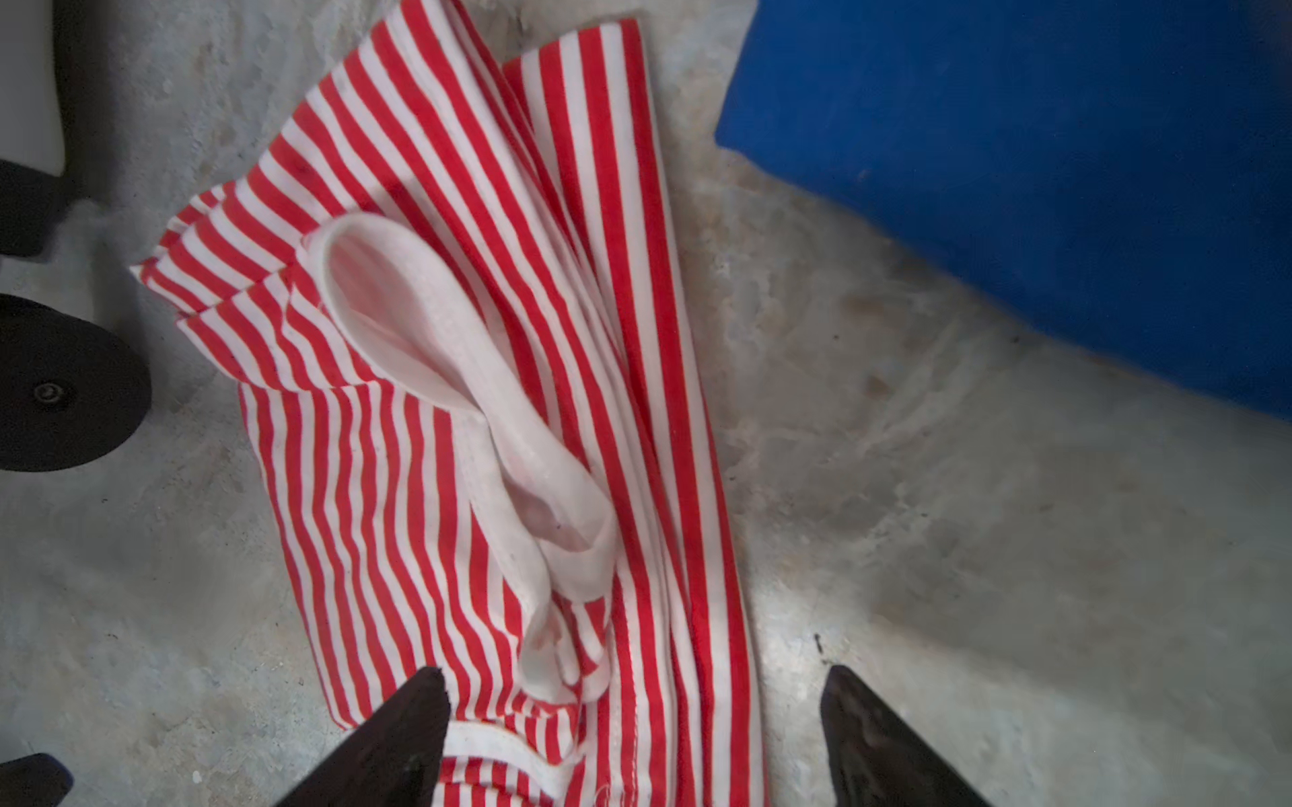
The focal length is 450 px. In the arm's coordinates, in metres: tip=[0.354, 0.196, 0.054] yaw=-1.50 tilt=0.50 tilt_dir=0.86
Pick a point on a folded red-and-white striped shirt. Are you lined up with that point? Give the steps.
Folded red-and-white striped shirt: pixel (489, 419)
Where the gripper would land: (658, 620)
Error right in the picture: about -0.044 m
Error up in the picture: about 0.051 m
Picture right, in the arm's axes = (cos(yaw), sin(yaw)) = (cos(-1.50), sin(-1.50)) = (0.071, -0.997)
Picture up, in the arm's axes = (-sin(yaw), cos(yaw)) = (0.997, 0.071)
Move = error right * picture right + error up * picture up = -0.044 * (0.071, -0.997) + 0.051 * (0.997, 0.071) = (0.048, 0.047) m
Target = tip + move = (0.354, 0.196) + (0.048, 0.047) = (0.402, 0.243) m
Length of the move = sqrt(0.048^2 + 0.047^2) = 0.067 m
Lined up (within 0.02 m)? 0.067 >= 0.02, so no
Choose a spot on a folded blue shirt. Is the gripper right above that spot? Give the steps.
Folded blue shirt: pixel (1048, 175)
Where the gripper would land: (658, 620)
Error right in the picture: about 0.070 m
Error up in the picture: about 0.092 m
Picture right, in the arm's axes = (cos(yaw), sin(yaw)) = (cos(-1.50), sin(-1.50)) = (0.071, -0.997)
Picture up, in the arm's axes = (-sin(yaw), cos(yaw)) = (0.997, 0.071)
Move = error right * picture right + error up * picture up = 0.070 * (0.071, -0.997) + 0.092 * (0.997, 0.071) = (0.097, -0.063) m
Target = tip + move = (0.354, 0.196) + (0.097, -0.063) = (0.451, 0.133) m
Length of the move = sqrt(0.097^2 + (-0.063)^2) = 0.116 m
Lined up (within 0.02 m)? 0.116 >= 0.02, so no
